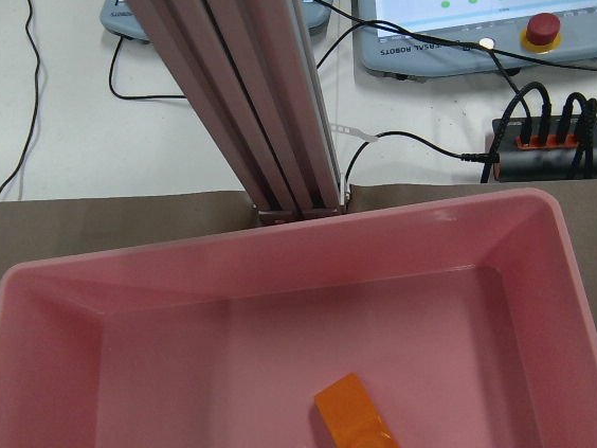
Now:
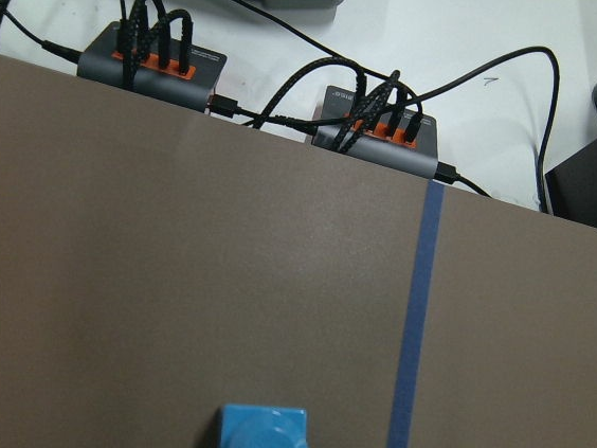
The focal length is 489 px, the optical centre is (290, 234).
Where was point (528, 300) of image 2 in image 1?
out of view
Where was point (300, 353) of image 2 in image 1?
out of view
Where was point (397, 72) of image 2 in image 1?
out of view
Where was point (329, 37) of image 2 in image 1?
out of view
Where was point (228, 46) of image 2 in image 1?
hidden
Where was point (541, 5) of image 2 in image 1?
out of view
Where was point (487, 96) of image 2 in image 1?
out of view
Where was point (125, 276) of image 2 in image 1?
out of view
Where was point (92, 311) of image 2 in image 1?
out of view
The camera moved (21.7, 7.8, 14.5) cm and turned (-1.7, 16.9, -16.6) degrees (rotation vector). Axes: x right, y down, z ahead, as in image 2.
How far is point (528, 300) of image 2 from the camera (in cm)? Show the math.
Same point in image 1: out of view, so can't triangulate
Depth by eye ≈ 26.0 cm
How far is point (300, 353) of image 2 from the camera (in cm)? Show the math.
Same point in image 1: out of view, so can't triangulate
Depth by eye ≈ 23.0 cm
